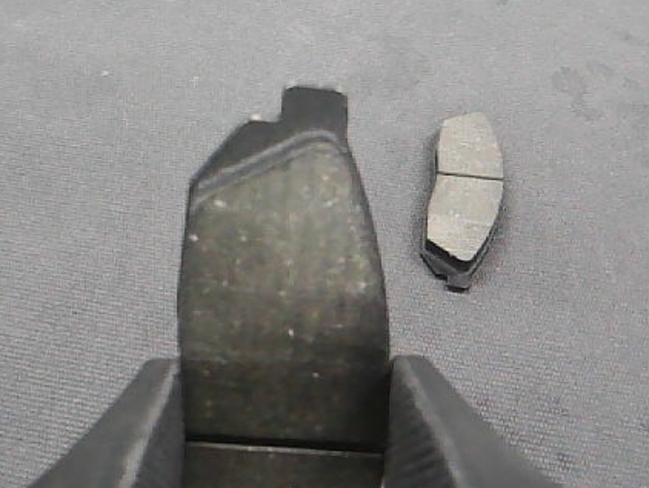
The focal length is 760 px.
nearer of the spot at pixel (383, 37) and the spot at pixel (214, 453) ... The spot at pixel (214, 453).
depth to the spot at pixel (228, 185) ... 5 in.
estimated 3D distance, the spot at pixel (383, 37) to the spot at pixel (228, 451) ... 15 in.
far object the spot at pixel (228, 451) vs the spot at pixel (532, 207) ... The spot at pixel (532, 207).
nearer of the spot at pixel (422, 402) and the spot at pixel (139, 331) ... The spot at pixel (422, 402).
